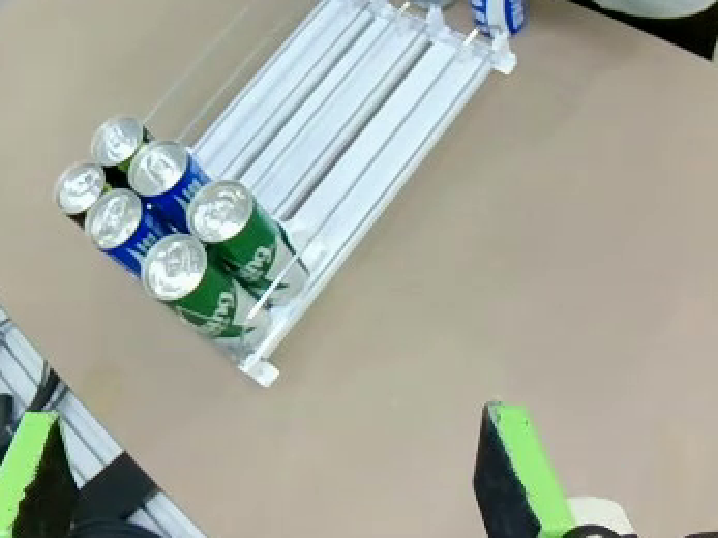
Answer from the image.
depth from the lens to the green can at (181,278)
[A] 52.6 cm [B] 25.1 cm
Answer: A
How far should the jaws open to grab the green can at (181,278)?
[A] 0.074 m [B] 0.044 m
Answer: B
